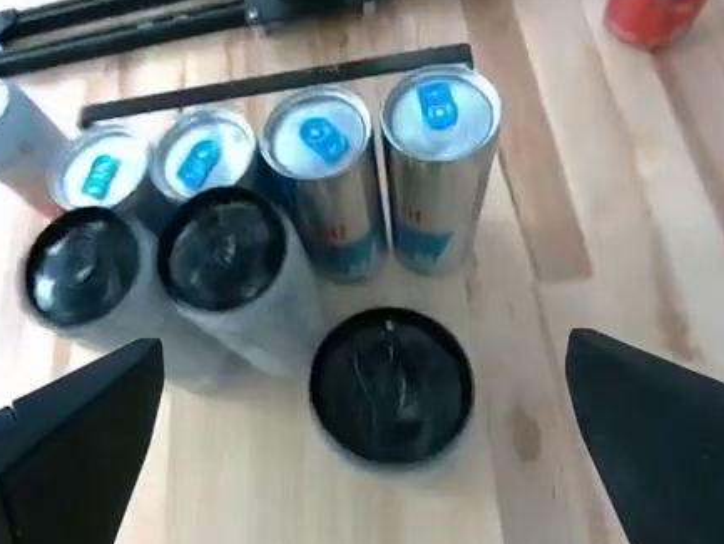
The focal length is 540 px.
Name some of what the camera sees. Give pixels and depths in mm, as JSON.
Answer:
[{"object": "black-topped can", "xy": [393, 380], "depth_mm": 181}]

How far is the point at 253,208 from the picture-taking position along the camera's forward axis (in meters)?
0.212

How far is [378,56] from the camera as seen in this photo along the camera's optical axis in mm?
489

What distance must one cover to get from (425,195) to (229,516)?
21.7 cm

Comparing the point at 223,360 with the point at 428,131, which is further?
the point at 223,360

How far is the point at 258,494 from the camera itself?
317 millimetres

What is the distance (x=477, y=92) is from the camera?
0.808 ft

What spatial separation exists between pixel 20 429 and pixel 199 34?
54.2 centimetres

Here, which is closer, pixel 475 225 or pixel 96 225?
pixel 96 225

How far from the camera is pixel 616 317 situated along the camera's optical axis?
382 mm

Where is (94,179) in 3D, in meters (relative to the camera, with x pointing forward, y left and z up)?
(0.251, 0.131, 0.045)

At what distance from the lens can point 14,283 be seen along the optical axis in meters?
0.439

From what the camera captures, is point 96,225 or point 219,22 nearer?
point 96,225

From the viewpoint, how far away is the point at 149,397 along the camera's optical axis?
96 mm

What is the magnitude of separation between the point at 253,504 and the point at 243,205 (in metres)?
0.195

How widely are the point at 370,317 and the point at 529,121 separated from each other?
1.046 ft

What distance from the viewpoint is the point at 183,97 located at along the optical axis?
0.497 m

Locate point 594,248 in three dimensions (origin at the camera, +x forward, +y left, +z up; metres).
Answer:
(0.402, -0.162, 0.017)
